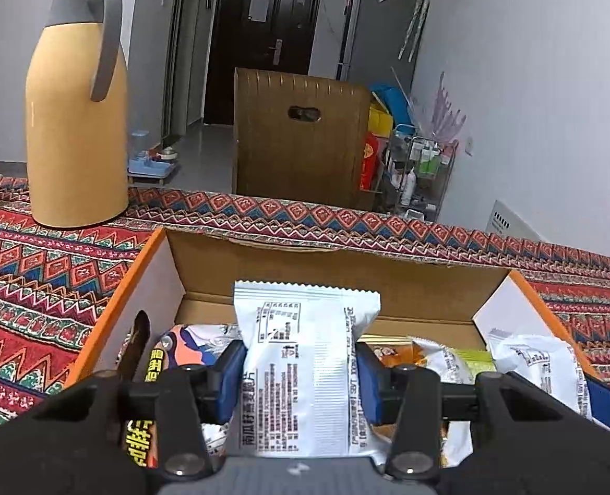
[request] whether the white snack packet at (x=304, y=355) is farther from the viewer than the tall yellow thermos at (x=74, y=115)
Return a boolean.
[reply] False
